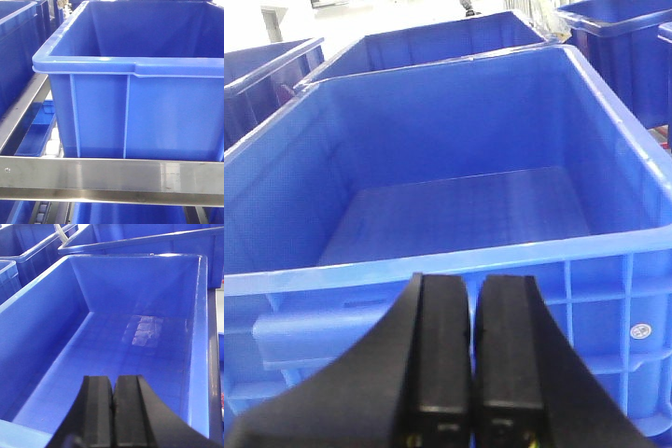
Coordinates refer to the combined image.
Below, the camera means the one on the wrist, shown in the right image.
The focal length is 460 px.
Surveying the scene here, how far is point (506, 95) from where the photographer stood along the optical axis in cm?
57.4

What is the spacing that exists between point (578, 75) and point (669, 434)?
320 millimetres

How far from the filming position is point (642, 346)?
0.241 metres

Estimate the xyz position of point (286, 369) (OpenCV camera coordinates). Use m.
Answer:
(-0.081, 0.073, 0.240)

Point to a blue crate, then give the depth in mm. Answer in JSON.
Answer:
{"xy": [459, 260], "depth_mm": 212}

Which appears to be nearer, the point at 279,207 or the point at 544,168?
the point at 279,207

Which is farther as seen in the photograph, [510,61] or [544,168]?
[544,168]

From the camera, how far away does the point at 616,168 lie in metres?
0.328

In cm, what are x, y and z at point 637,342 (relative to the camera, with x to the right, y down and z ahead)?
(9.7, 6.1, 23.9)

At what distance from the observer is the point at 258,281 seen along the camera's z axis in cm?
22.5

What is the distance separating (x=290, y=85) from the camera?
83.6 cm

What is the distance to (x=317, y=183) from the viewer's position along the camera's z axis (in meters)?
0.531

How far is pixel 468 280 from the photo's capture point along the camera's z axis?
0.215m

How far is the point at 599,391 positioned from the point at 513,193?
0.501m

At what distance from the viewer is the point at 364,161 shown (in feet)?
2.060

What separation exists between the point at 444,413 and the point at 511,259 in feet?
0.436

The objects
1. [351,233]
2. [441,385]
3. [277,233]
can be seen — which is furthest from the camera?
[351,233]

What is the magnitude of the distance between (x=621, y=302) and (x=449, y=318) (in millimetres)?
147
